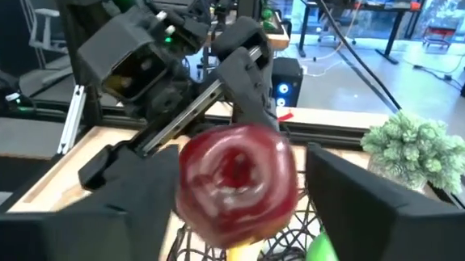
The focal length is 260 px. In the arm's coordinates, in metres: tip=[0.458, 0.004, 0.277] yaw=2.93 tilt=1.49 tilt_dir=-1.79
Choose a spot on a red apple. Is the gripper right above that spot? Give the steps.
Red apple: pixel (237, 192)
Going straight down, the gripper lands at: (239, 230)
Error right in the image ≈ -0.001 m
Error up in the image ≈ 0.013 m
Image right, in the arm's axes = (cos(yaw), sin(yaw)) = (cos(2.93), sin(2.93)) = (-0.978, 0.210)
Image up, in the arm's axes = (-sin(yaw), cos(yaw)) = (-0.210, -0.978)
Move = error right · image right + error up · image up = -0.001 · (-0.978, 0.210) + 0.013 · (-0.210, -0.978) = (-0.002, -0.013) m
Goal = tip + move = (0.458, 0.004) + (-0.002, -0.013) = (0.456, -0.009) m
Distance to move = √((-0.002)² + (-0.013)²) = 0.013 m
Lined up (within 0.02 m)? 0.013 < 0.02, so yes
